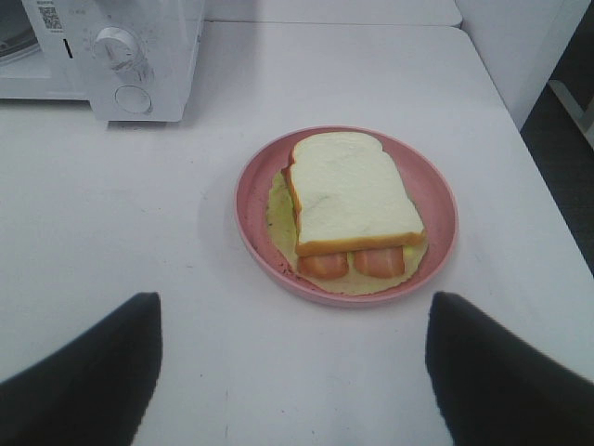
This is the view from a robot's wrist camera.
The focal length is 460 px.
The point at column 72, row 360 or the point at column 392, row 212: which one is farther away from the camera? The point at column 392, row 212
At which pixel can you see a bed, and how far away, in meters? This photo doesn't show any bed.
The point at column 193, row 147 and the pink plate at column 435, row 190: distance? 0.260 m
